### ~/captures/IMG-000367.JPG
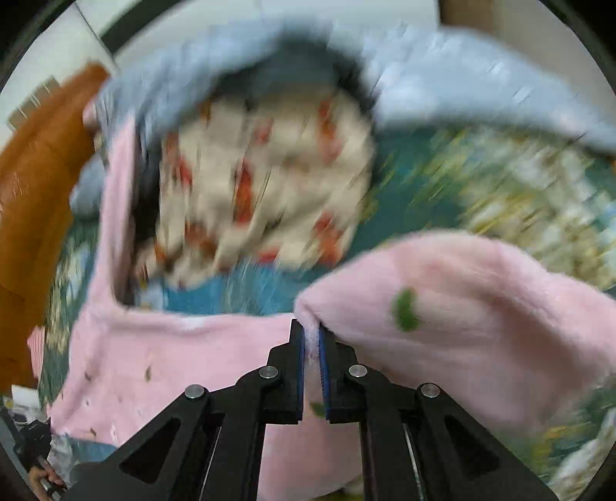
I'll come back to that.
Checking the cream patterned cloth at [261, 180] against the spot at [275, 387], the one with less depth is the spot at [275, 387].
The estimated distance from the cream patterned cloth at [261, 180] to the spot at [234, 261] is 94 millimeters.
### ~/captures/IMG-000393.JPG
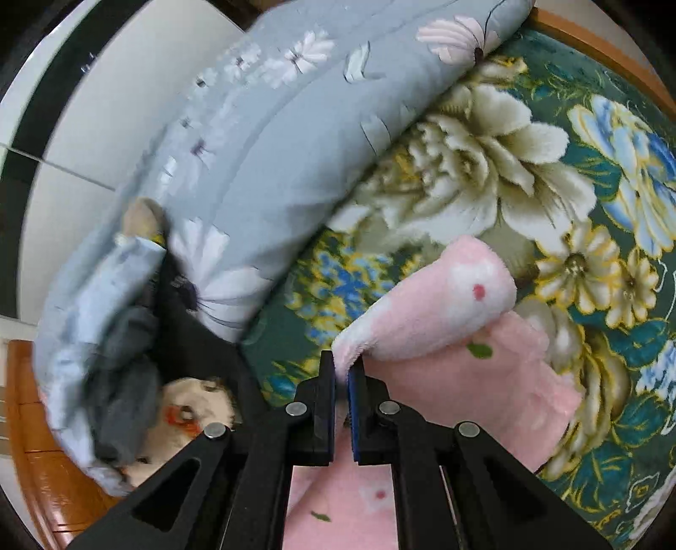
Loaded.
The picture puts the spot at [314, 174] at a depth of 219 millimeters.
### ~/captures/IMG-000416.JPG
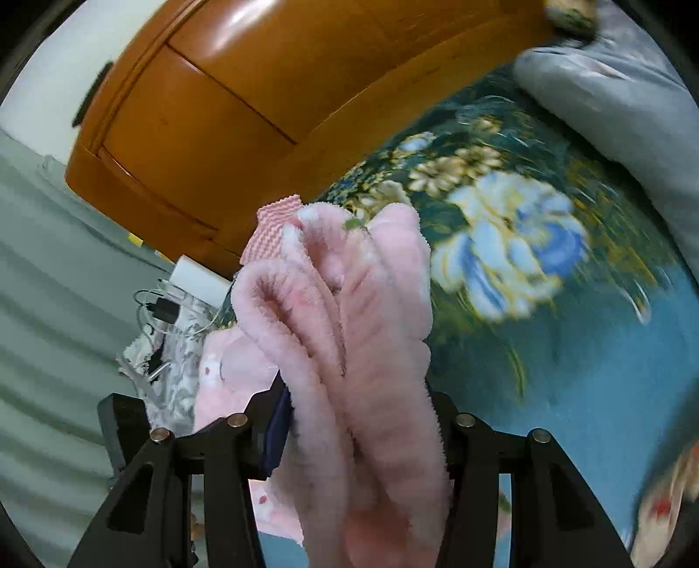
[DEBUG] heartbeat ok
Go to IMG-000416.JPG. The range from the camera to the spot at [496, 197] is 272 millimeters.
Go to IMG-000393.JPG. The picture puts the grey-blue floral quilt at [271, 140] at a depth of 239 millimeters.
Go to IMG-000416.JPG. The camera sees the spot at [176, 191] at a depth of 446 millimeters.
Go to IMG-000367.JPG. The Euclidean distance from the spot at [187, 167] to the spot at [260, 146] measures 87 millimeters.
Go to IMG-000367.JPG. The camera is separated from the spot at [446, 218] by 228 millimeters.
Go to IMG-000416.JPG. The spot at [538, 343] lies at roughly 191 millimeters from the camera.
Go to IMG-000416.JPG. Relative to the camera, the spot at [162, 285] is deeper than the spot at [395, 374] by 457 millimeters.
